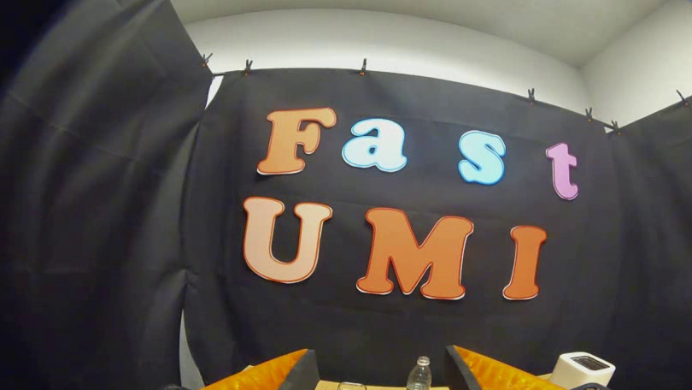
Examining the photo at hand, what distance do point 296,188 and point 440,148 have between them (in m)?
0.534

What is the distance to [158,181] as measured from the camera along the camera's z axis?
0.829m

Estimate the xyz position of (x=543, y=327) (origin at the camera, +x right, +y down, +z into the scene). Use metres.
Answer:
(0.733, 0.563, 0.711)

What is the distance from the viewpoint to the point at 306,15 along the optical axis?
1.745 meters

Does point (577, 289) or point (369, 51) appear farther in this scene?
point (369, 51)

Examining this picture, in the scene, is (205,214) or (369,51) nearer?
(205,214)

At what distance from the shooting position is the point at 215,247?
940 millimetres

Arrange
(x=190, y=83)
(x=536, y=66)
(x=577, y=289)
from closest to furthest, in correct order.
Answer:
(x=577, y=289) → (x=190, y=83) → (x=536, y=66)

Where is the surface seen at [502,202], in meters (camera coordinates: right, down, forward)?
(0.549, 0.021, 0.849)

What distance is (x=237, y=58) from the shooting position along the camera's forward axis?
173.3cm

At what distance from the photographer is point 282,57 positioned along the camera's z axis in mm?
1687

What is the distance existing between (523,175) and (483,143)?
0.208m

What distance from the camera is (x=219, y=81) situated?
3.825 feet

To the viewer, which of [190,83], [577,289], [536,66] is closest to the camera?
[577,289]

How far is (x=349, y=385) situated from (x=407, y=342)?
12.03 inches

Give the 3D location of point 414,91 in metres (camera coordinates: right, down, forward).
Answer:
(0.260, -0.477, 0.998)

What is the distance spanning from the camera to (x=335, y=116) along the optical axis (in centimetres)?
100.2

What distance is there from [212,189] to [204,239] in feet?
0.725

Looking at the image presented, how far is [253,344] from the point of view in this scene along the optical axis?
846 millimetres

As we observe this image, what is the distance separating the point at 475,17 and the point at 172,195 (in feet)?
8.244

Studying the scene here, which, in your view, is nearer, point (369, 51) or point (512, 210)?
point (512, 210)

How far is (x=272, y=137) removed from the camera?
3.329 ft

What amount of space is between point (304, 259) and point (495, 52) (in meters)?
2.093
